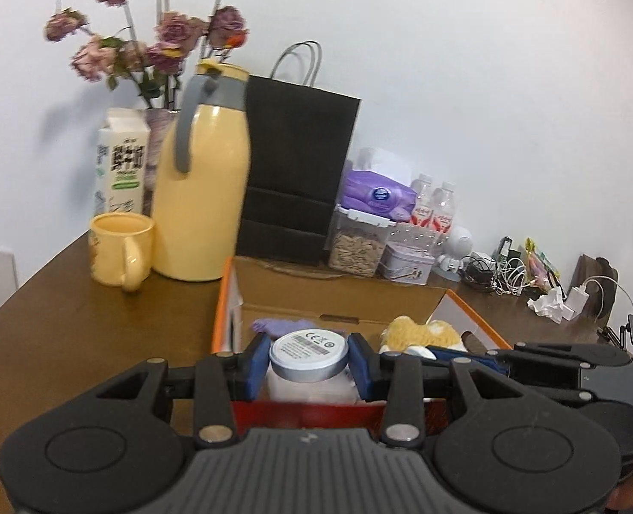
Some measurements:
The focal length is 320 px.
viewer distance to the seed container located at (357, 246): 24 in.
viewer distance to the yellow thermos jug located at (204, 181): 16 in.
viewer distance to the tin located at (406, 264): 25 in.
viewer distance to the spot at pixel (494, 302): 27 in.
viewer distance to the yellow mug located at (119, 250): 14 in.
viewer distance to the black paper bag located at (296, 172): 22 in.
